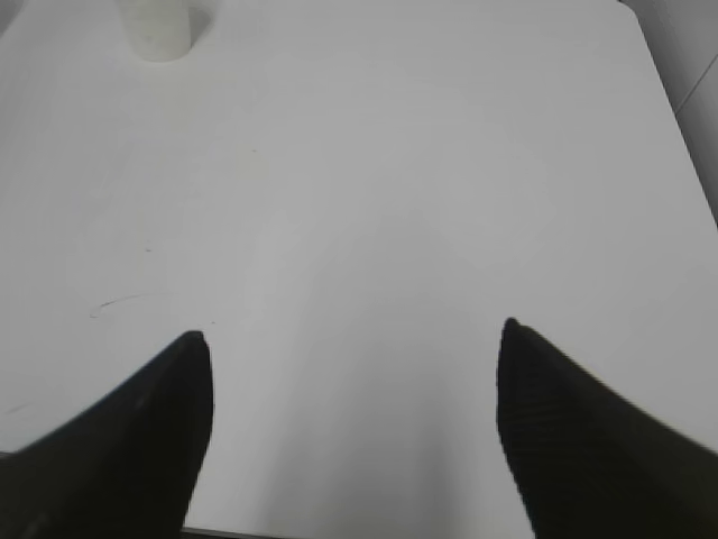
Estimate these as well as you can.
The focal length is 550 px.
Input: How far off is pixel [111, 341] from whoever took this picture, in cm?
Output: About 34.2 centimetres
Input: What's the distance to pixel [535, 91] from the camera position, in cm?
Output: About 53.1 centimetres
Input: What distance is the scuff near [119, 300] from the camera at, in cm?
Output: About 35.9 centimetres
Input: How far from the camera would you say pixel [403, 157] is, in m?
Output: About 0.461 metres
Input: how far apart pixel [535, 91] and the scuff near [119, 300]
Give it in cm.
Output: About 41.1 centimetres
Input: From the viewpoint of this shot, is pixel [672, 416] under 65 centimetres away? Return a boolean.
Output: True
